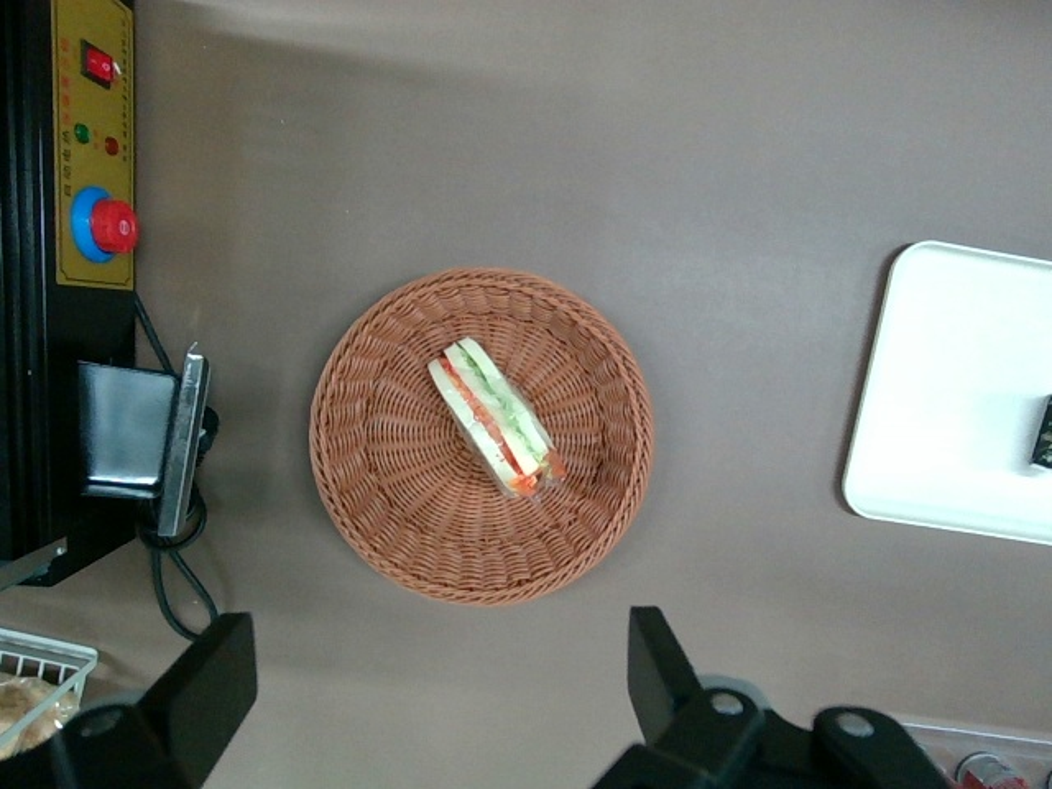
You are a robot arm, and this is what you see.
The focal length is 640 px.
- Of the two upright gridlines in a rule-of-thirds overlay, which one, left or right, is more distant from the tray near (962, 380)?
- Left.
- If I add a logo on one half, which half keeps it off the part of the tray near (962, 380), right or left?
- Left.
